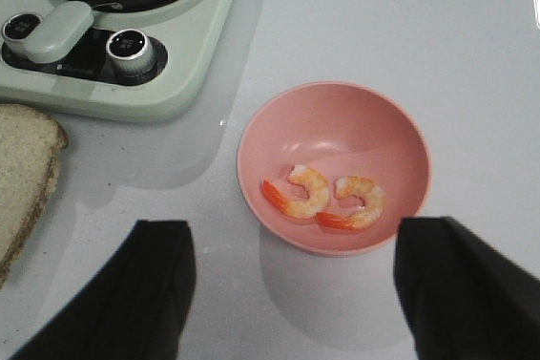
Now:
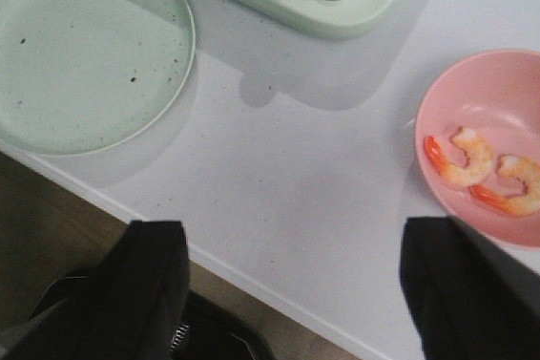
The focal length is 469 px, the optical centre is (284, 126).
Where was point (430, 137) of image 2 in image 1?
[265, 183]
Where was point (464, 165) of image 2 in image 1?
[305, 199]
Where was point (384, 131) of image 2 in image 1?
[230, 191]
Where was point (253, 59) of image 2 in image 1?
[88, 162]
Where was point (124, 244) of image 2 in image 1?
on the gripper
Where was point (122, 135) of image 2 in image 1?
out of view
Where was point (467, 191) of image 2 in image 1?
[313, 222]
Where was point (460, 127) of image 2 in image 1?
[292, 166]
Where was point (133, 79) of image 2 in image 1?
out of view
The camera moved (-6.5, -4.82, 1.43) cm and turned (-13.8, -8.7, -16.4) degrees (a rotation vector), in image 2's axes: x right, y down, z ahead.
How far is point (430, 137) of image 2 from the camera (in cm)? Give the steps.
Match in image 1: (265, 183)
Lens distortion: small
With the camera's turn undone = (265, 183) rotated by (13.8, 8.7, 16.4) degrees = (337, 73)
Shift in x = 337 - 430 = -93 px
Pixels from centre = 337 - 284 = 53 px
Depth = (focal length · move right - pixels from centre · move ahead) / shift = (469 · (-6.5) - 53 · 1.43) / (-93) = (-3048.5 - 75.79) / (-93) = -3124.29 / (-93) = 33.6 cm
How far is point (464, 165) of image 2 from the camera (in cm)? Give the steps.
Match in image 1: (305, 199)
Lens distortion: small
With the camera's turn undone = (305, 199) rotated by (13.8, 8.7, 16.4) degrees = (371, 100)
Shift in x = 371 - 464 = -93 px
Pixels from centre = 371 - 284 = 87 px
Depth = (focal length · move right - pixels from centre · move ahead) / shift = (469 · (-6.5) - 87 · 1.43) / (-93) = (-3048.5 - 124.41) / (-93) = -3172.91 / (-93) = 34.1 cm
